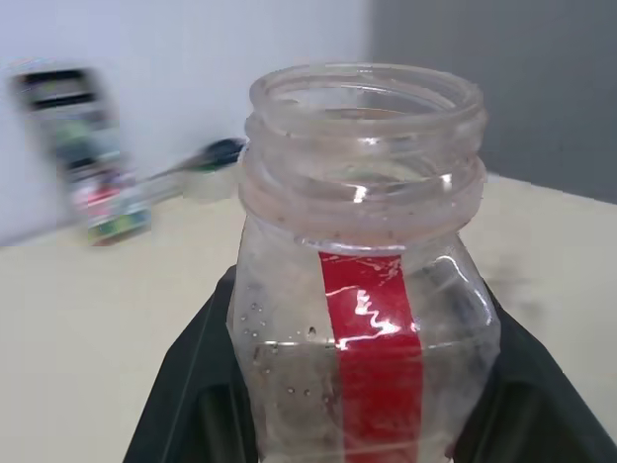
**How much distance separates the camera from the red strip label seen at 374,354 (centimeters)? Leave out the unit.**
5.8

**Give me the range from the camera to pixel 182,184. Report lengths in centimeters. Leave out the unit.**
57.4

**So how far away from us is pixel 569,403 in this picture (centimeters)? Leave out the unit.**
5.8

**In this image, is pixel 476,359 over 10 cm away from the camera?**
No.

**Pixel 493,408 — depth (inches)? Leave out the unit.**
2.4

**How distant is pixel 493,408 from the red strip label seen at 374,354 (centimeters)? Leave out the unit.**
2.3

